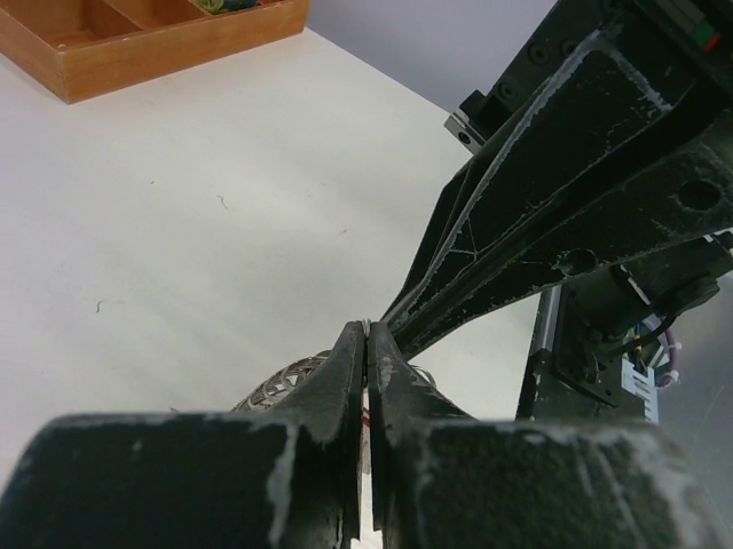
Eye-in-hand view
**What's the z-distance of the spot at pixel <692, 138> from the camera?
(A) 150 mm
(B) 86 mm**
(B) 86 mm

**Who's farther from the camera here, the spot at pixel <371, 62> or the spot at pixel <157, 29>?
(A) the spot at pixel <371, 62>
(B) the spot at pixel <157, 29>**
(A) the spot at pixel <371, 62>

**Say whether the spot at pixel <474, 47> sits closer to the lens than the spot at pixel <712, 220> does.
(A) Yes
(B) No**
(B) No

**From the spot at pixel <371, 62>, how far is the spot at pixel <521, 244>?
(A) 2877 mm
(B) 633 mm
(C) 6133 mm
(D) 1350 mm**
(B) 633 mm

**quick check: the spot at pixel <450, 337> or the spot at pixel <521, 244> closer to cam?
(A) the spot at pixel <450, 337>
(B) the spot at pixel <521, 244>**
(B) the spot at pixel <521, 244>

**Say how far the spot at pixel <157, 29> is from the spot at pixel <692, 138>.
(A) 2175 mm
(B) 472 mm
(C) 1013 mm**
(B) 472 mm

